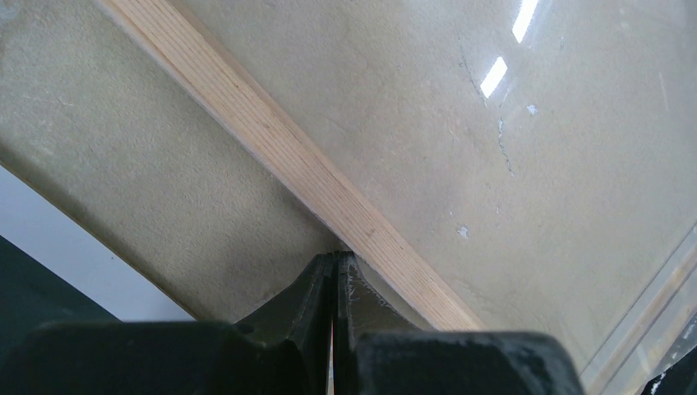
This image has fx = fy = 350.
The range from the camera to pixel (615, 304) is 231 mm.
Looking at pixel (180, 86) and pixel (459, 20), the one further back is pixel (459, 20).
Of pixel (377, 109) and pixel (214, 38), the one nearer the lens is pixel (214, 38).
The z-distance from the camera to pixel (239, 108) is 112 mm.
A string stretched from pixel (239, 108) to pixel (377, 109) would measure 58 mm.
